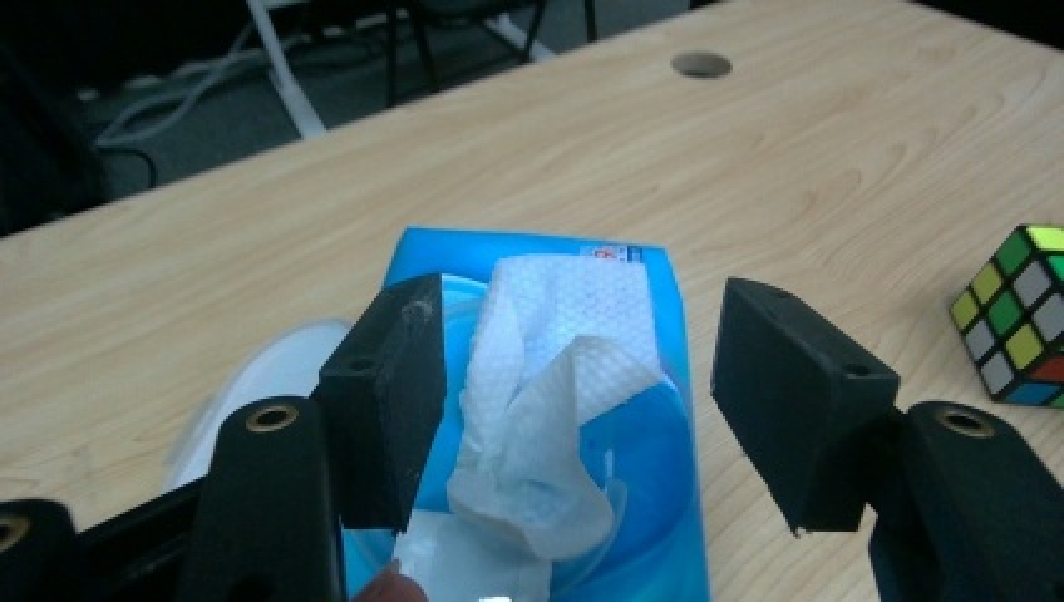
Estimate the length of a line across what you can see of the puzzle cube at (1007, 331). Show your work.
Physical size ~ 7.0 cm
Endpoints: (1007, 239), (1007, 402)
Apparent size = 402 - 239 = 163 px
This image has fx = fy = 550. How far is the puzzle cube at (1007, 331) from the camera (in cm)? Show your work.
Depth = focal length * physical size / apparent size = 550 * 7.0 / 163 = 23.6 cm
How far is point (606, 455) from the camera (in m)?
0.153
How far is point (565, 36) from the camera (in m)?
1.769
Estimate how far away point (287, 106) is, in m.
1.556
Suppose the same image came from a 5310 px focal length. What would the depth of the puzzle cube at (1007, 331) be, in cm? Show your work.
Depth = focal length * physical size / apparent size = 5310 * 7.0 / 163 = 228.0 cm
